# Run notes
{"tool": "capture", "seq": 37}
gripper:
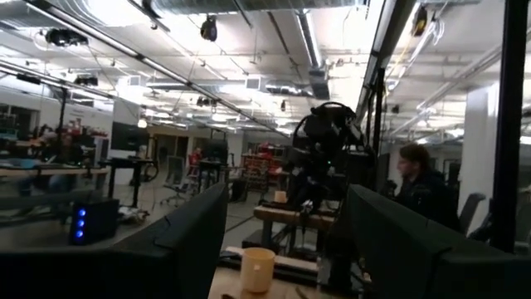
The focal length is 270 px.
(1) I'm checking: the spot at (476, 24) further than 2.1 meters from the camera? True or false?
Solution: true
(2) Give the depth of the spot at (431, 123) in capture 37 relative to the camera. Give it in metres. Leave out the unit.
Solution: 4.79
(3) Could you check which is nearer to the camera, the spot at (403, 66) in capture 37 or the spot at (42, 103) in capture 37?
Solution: spot at (403, 66) in capture 37
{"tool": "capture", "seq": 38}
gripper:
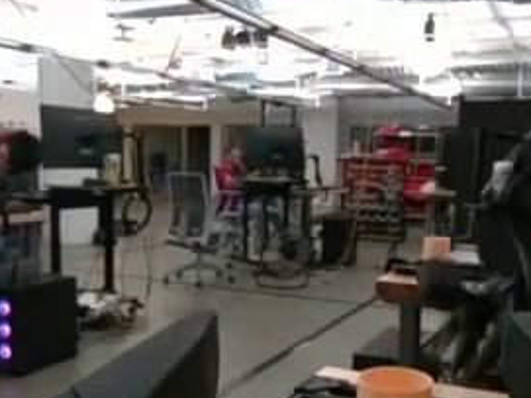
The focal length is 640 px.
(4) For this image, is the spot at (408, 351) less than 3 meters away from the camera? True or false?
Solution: true
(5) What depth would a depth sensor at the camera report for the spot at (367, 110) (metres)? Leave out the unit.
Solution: 5.93
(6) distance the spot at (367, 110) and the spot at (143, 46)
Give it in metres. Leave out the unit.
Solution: 2.11
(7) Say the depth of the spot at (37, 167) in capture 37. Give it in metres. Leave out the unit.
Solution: 2.93
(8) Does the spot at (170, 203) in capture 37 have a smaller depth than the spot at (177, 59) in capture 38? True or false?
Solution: true
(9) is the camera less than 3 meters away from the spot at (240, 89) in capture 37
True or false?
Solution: false
